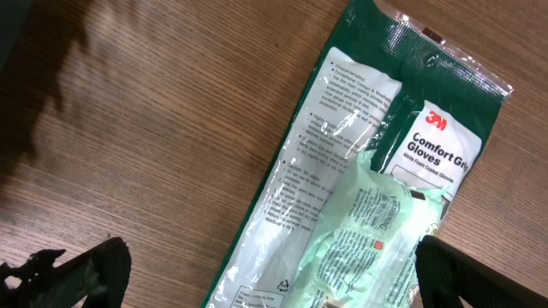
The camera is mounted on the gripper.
Prompt: Which one is farther, camera-wise: the point at (495, 63) or the point at (83, 170)? Answer in a sentence.
Response: Looking at the point at (495, 63) and the point at (83, 170), the one further back is the point at (495, 63).

Prompt: Depth of the point at (66, 67) from the viewer? Report lengths in mm. Answer in a sentence.
Response: From the viewpoint of this photo, the point at (66, 67) is 163 millimeters away.

Prompt: How far does the point at (424, 42) lie from the point of view of this shot? Report lengths in mm. Answer in a sentence.
Response: Relative to the camera, the point at (424, 42) sits at a depth of 190 millimeters.

Prompt: Does the point at (350, 139) sit beyond the 410 millimeters mark from the camera?
Response: no

Prompt: Tell me how far into the scene the point at (186, 133) sits, measured from the camera. Report lengths in mm. Answer in a sentence.
Response: The depth of the point at (186, 133) is 175 millimeters.

